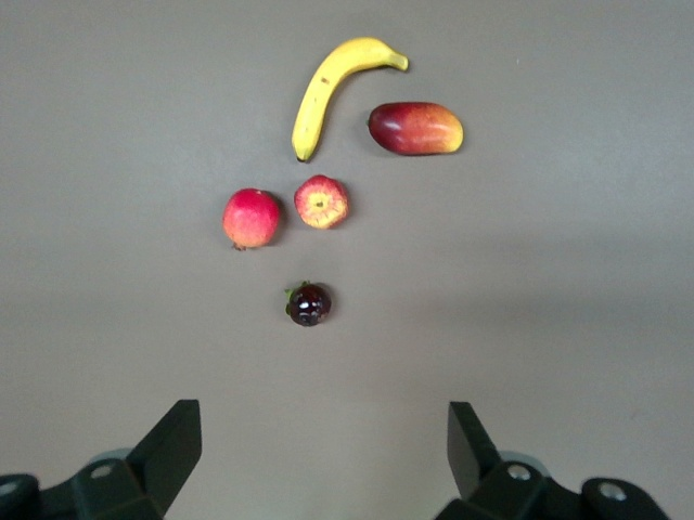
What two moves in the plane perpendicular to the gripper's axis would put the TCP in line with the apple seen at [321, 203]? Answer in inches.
In the tool frame, pointing the fingers straight at the apple seen at [321, 203] calls for a shift of 1.1 inches to the left and 4.2 inches up.
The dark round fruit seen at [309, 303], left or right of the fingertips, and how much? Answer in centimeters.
4.6 centimeters to the left to line up with the dark round fruit seen at [309, 303].
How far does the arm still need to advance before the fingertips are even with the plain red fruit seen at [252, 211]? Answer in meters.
0.391 meters ahead.
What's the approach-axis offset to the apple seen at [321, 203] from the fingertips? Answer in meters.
Looks like 0.385 meters.
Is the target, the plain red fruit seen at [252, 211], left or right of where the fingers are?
Left for the plain red fruit seen at [252, 211].
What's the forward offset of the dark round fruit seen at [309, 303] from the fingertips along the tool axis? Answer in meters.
The dark round fruit seen at [309, 303] is 0.411 meters ahead.
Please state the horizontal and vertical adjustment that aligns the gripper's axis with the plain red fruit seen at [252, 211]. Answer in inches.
Aligning the claw with the plain red fruit seen at [252, 211] in gripper coordinates takes 4.6 inches to the left and 3.8 inches up.
